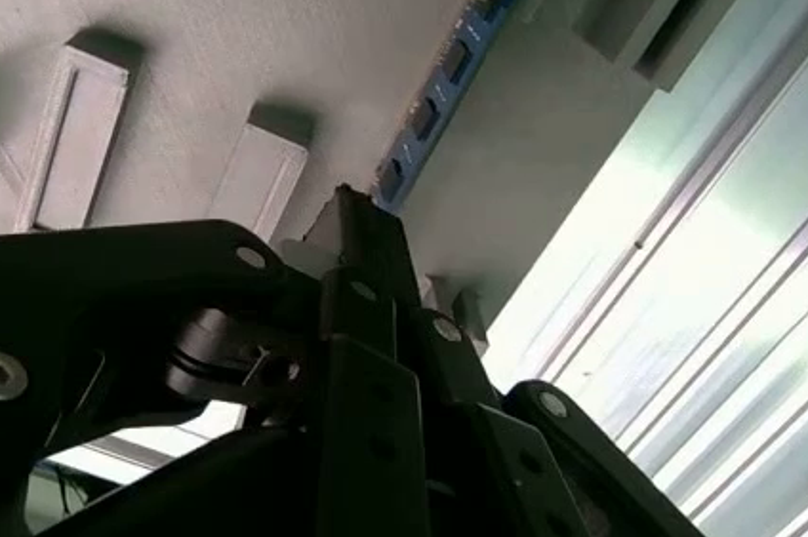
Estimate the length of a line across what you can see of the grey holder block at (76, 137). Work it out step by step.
Real span: about 1.7 cm
Edges: (41, 126), (110, 148)
Apparent span = sqrt((110 - 41)^2 + (148 - 126)^2) = 72 px
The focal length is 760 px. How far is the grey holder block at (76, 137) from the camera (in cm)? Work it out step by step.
Depth = focal length * real span / apparent span = 760 * 1.7 / 72 = 17.9 cm
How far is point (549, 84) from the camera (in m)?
0.187
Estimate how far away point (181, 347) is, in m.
0.107
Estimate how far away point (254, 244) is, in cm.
11.7
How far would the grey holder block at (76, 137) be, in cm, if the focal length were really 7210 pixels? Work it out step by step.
Depth = focal length * real span / apparent span = 7210 * 1.7 / 72 = 170.2 cm
